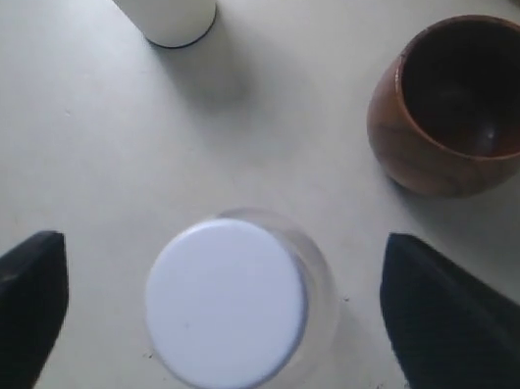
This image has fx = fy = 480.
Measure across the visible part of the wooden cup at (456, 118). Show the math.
Physical size ≈ 7.8 cm
Opposite edges: (456, 17), (456, 196)
Size in the image = 196 - 17 = 179 px
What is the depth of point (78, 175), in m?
0.296
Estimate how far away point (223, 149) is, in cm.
28.8
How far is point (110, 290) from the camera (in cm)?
27.2
